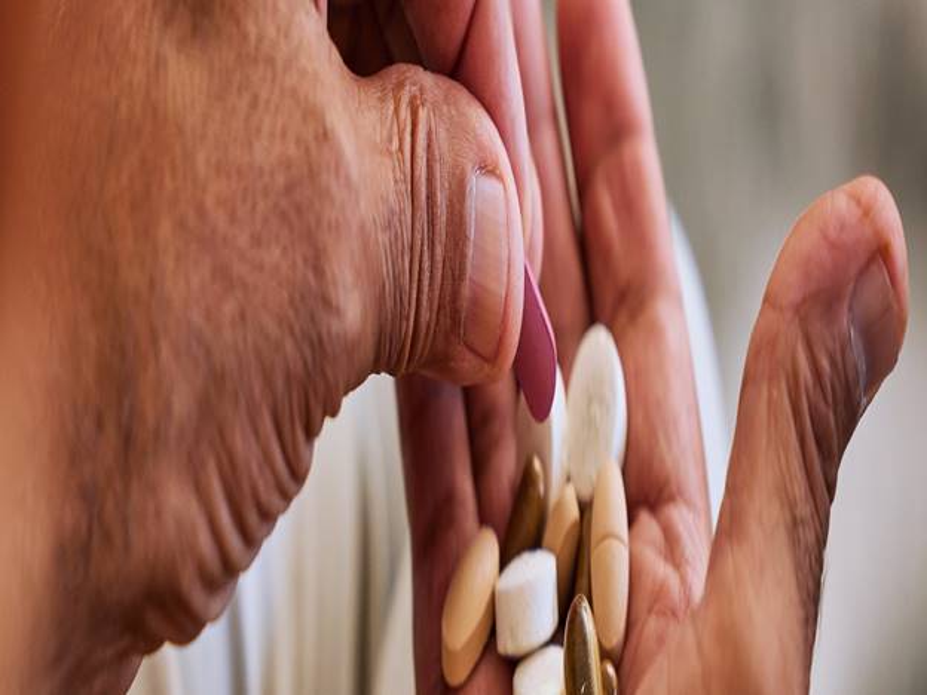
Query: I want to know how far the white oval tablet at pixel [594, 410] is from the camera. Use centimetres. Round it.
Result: Roughly 16 cm.
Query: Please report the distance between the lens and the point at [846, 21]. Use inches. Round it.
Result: Roughly 6 in.
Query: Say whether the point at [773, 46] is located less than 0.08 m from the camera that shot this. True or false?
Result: False.
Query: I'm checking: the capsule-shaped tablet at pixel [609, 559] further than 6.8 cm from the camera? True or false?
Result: True.
